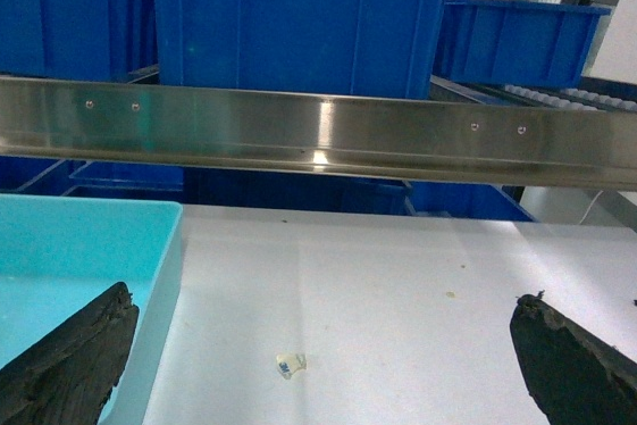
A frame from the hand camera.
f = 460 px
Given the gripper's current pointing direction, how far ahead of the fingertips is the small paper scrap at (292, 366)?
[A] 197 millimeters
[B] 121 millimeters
A
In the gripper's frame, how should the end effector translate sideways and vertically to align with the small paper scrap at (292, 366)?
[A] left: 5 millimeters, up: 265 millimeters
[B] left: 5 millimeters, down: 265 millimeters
B
